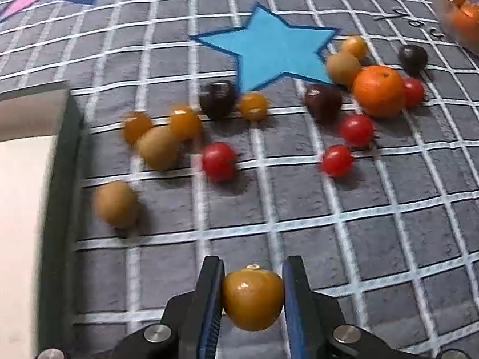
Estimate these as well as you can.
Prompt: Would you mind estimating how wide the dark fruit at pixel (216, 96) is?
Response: 24 millimetres

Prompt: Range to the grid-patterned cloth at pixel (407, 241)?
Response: 195 millimetres

